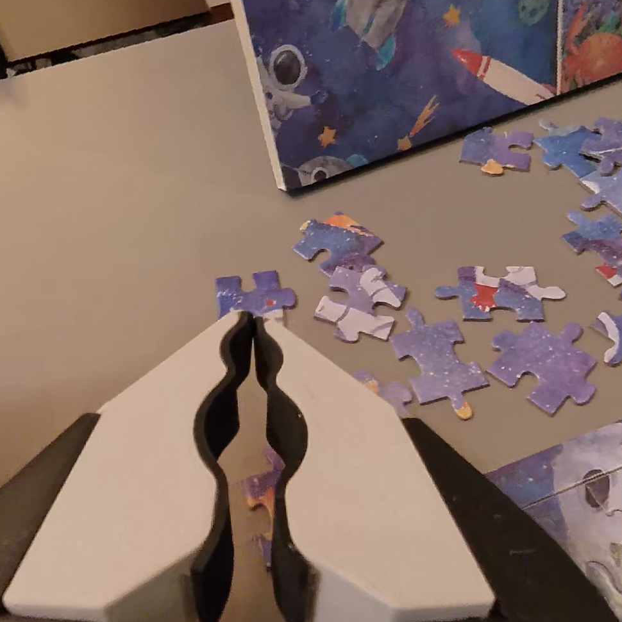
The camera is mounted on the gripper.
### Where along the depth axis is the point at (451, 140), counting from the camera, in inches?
approx. 11.1 inches

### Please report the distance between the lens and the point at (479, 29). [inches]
approx. 10.4 inches

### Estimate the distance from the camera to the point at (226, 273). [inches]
approx. 9.1 inches

